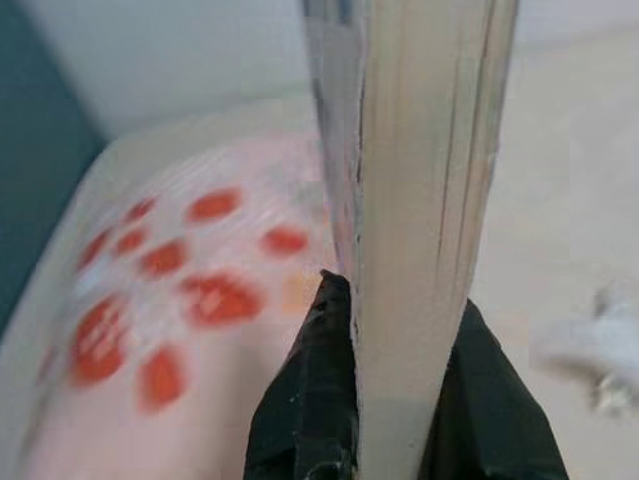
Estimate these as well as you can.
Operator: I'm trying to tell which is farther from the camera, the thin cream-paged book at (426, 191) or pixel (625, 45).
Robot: It would be pixel (625, 45).
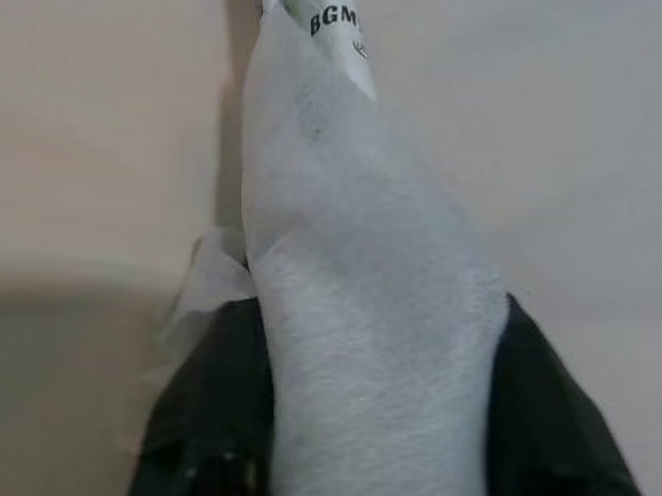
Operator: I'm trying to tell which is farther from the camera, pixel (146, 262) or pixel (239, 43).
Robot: It would be pixel (239, 43).
